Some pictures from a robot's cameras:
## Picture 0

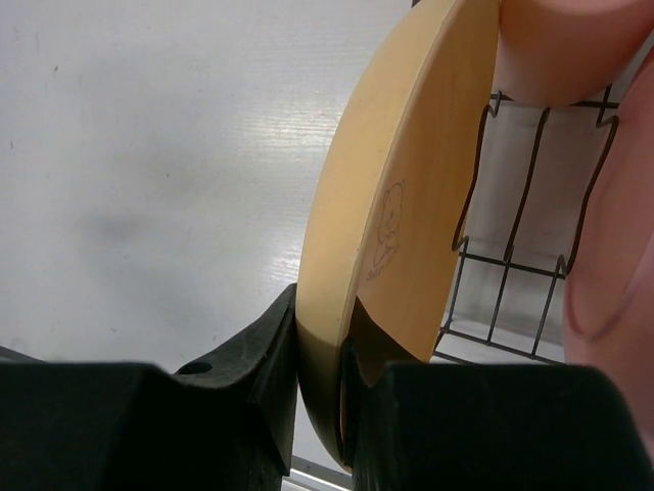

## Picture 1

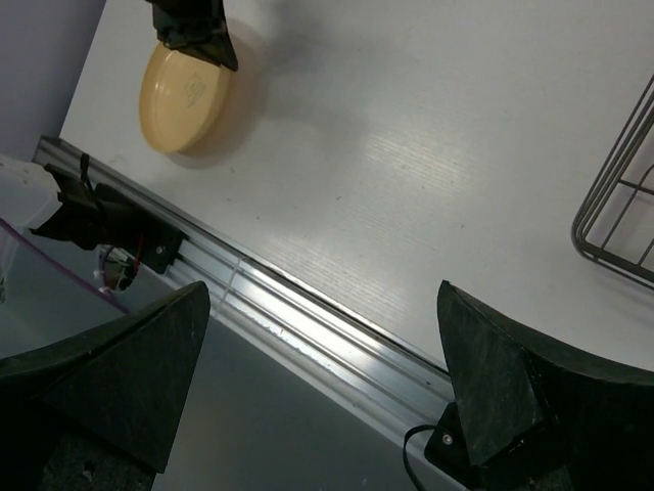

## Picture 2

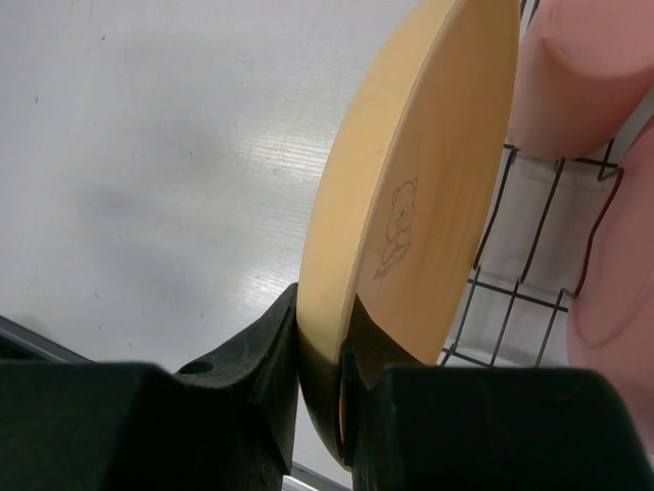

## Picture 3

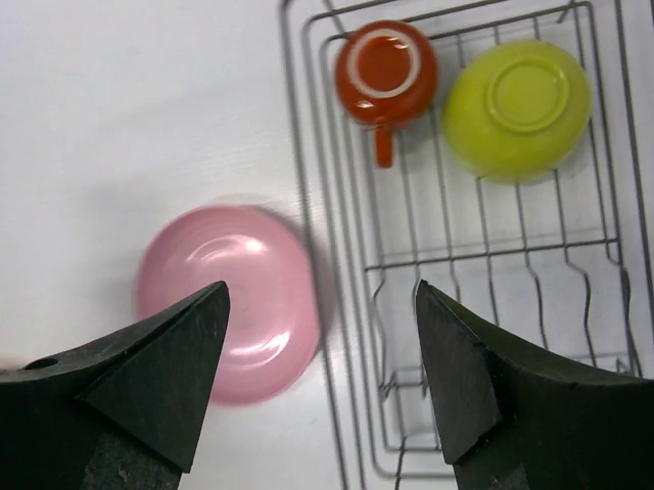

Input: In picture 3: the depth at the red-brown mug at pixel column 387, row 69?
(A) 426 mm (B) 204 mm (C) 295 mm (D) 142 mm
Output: (C)
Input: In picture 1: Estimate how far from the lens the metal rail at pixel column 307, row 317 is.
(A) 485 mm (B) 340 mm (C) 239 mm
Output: (A)
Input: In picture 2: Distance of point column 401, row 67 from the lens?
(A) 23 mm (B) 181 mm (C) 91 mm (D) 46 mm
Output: (C)
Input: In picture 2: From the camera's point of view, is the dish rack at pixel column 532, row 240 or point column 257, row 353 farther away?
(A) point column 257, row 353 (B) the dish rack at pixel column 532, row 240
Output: (B)
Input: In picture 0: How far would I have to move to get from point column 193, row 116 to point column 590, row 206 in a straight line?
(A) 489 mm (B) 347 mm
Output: (B)
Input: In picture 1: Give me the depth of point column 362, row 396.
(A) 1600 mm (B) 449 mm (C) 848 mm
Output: (B)
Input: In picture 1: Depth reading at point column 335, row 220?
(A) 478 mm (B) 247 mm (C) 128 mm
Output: (A)
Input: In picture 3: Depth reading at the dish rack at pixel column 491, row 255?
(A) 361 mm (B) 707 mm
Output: (A)
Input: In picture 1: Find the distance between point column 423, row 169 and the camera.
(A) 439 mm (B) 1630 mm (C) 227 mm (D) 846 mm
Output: (A)
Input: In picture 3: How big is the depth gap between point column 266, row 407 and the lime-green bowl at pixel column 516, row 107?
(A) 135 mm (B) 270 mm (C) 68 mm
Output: (A)
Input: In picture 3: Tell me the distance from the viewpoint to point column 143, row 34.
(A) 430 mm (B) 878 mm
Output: (A)
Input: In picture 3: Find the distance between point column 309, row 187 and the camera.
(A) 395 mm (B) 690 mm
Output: (A)
